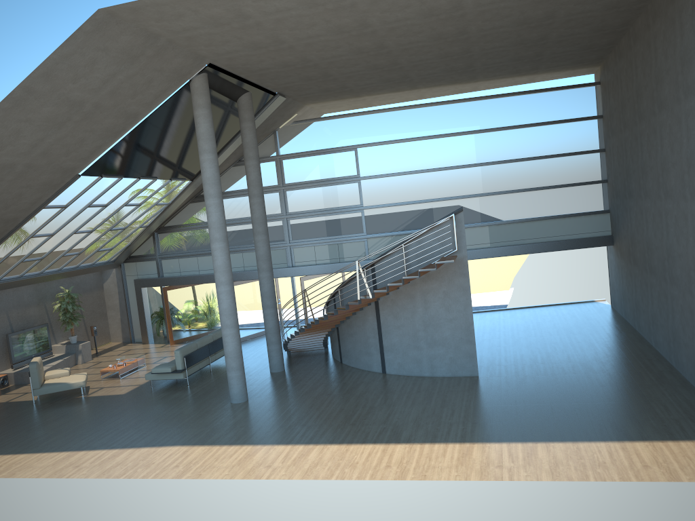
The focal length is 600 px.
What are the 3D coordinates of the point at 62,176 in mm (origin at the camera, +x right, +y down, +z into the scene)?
(-6079, -1790, 12851)

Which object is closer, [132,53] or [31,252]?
[132,53]

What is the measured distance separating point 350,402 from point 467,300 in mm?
3278

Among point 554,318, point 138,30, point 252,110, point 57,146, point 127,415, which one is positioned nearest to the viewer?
point 138,30

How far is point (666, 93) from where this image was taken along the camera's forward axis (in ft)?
35.9

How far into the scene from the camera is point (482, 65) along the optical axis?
50.4 feet

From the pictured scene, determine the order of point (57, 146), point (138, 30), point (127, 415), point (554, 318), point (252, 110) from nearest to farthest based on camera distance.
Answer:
point (138, 30) < point (57, 146) < point (127, 415) < point (252, 110) < point (554, 318)

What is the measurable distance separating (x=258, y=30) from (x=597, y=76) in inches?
453

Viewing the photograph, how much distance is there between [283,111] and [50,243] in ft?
23.9

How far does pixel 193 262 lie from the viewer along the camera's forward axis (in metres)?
20.0

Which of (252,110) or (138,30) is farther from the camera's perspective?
(252,110)

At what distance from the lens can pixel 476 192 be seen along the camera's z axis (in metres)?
17.9

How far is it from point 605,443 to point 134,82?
10.1 meters

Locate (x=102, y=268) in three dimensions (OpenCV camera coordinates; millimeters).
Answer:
(-8284, 287, 20379)

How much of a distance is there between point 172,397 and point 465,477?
26.0ft

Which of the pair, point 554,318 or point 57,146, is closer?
point 57,146

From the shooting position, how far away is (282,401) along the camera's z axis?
12.6 m

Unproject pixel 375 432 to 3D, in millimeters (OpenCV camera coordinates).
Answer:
(482, 2943, 10296)

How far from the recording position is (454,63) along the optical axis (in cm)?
1477

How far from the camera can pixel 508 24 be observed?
469 inches

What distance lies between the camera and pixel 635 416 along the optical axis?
383 inches

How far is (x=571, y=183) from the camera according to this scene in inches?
694

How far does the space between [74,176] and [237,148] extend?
5.68 meters
